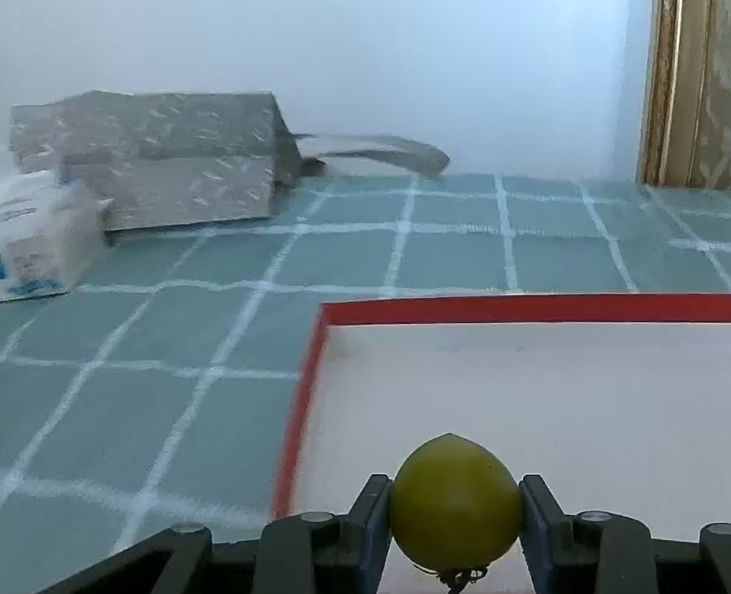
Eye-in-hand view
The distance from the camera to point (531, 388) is 296 millimeters.
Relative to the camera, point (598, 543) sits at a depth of 91 millimeters.
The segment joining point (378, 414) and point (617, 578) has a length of 219 millimeters.
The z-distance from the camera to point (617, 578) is 72 millimeters.
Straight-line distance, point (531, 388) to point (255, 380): 152 millimeters.
